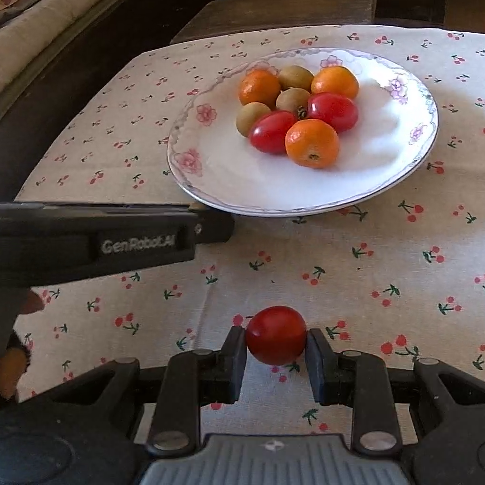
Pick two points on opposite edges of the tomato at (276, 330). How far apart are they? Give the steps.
True span ≈ 2.4 cm
Endpoints: (276, 306), (276, 365)
Span in the image = 365 − 306 = 59 px
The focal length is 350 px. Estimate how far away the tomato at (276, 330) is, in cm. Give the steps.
Distance = focal length × true span ÷ span in the image = 350 × 2.4 ÷ 59 = 14.2 cm
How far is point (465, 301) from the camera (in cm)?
16.7
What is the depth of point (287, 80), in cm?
25.1
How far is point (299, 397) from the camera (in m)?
0.163
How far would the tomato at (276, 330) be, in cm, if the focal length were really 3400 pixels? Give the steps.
Distance = focal length × true span ÷ span in the image = 3400 × 2.4 ÷ 59 = 138.3 cm
